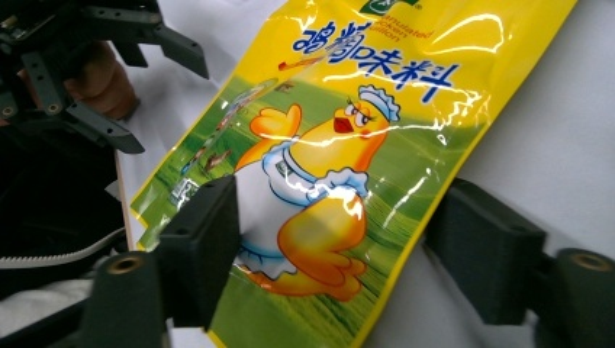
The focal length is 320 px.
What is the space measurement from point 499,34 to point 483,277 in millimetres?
101

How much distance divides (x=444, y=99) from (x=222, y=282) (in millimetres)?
99

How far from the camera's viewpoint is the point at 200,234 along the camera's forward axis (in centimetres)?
7.3

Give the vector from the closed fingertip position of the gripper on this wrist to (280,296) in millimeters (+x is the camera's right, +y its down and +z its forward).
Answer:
(-18, 38, 2)

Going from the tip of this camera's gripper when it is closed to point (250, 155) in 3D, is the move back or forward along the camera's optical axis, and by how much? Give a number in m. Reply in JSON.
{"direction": "forward", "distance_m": 0.025}

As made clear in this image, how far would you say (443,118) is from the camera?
4.48 inches

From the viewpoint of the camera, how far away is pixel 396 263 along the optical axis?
10.0cm

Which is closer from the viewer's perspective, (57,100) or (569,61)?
(569,61)

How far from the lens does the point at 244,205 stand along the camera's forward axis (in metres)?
0.113

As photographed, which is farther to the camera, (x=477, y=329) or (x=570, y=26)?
(x=570, y=26)

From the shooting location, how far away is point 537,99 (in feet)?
0.352

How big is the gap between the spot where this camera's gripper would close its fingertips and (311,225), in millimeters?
14

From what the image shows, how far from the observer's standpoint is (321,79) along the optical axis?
0.143m

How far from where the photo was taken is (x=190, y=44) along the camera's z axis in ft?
0.681

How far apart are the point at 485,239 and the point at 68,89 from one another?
283mm

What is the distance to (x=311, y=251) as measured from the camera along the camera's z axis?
0.111 meters

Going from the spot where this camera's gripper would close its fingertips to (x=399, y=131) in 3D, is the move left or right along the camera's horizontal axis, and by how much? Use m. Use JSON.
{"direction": "right", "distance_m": 0.026}

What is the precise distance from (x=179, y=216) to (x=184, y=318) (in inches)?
0.95

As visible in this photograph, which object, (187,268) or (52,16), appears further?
(52,16)

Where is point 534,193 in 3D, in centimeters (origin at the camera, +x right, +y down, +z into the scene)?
(7.0, 0.6, 9.6)

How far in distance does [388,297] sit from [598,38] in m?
0.111

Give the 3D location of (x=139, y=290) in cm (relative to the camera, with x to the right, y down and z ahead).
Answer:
(-3.1, 2.2, 5.9)

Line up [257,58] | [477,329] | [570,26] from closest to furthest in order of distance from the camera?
[477,329] → [570,26] → [257,58]

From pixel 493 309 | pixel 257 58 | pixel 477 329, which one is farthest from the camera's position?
pixel 257 58

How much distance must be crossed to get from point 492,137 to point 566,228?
0.036m

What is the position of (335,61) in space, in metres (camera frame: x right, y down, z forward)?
(0.013, -0.052, 0.145)

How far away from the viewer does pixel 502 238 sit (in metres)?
0.063
